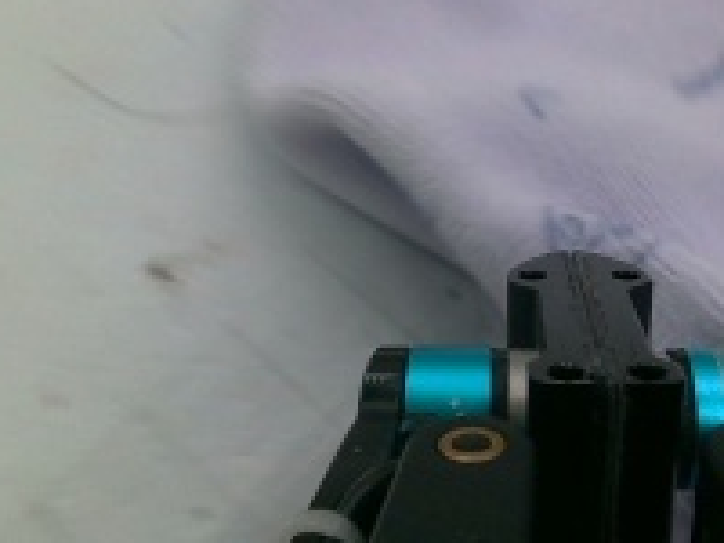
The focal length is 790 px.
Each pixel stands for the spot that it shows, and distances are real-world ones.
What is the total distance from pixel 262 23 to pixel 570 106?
69 mm

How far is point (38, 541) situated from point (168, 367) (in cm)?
3.2

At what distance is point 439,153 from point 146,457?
0.223ft

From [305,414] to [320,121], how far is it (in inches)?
2.00

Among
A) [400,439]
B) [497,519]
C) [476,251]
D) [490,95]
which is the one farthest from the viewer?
[490,95]

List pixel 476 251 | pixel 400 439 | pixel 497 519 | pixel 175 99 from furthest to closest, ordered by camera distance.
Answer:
1. pixel 175 99
2. pixel 476 251
3. pixel 400 439
4. pixel 497 519

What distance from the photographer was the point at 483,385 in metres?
0.084

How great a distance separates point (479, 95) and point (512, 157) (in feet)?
0.061

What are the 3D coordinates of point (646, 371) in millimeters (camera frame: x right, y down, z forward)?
(30, 10, 79)

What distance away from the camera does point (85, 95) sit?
169 millimetres

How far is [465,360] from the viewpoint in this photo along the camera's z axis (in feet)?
0.284

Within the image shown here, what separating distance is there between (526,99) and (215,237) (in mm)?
63

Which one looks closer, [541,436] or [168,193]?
[541,436]

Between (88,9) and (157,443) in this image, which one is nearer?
(157,443)

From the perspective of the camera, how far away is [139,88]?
169 mm

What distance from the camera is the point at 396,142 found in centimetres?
13.2

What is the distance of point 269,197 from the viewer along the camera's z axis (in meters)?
0.155

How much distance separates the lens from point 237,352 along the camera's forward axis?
5.50 inches

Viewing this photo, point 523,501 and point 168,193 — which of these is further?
point 168,193

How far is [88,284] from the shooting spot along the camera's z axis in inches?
5.82

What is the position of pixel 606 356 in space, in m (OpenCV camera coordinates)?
(0.026, 0.009, 0.081)

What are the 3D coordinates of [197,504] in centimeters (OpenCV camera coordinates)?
(-2.5, 3.6, 12.8)

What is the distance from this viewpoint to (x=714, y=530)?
0.066 m
